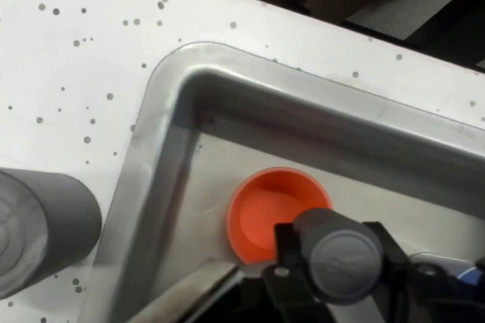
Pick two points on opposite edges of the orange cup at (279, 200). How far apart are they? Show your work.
Real size ≈ 5.5 cm
Edges: (230, 244), (309, 175)
Size in pixels = √((309 − 230)² + (244 − 175)²) = 105 px
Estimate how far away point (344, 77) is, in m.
0.207
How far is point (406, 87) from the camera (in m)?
0.208
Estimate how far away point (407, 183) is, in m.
0.276
